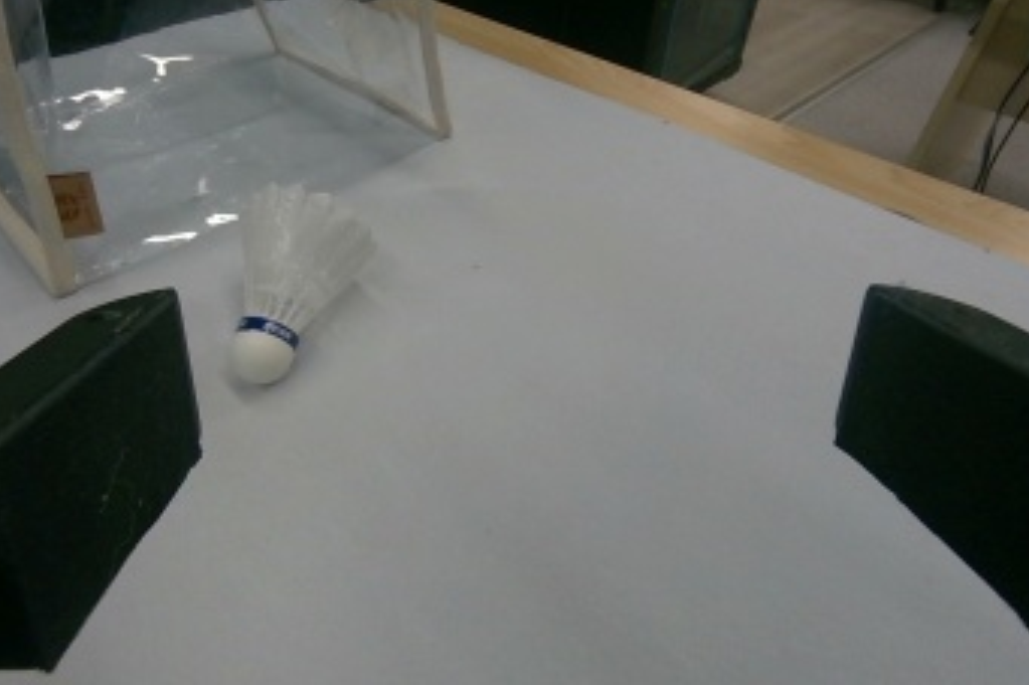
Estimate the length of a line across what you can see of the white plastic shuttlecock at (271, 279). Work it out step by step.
Physical span: about 6.7 cm
Edges: (236, 329), (330, 199)
Span in pixels = sqrt((330 - 236)^2 + (329 - 199)^2) = 160 px
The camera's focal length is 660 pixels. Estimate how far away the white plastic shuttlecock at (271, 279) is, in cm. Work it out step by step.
Distance = focal length * physical span / span in pixels = 660 * 6.7 / 160 = 27.6 cm
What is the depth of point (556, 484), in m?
0.243
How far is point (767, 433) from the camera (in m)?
0.260
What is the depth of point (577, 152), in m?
0.418
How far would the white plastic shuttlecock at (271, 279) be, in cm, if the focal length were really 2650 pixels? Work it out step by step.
Distance = focal length * physical span / span in pixels = 2650 * 6.7 / 160 = 111.0 cm
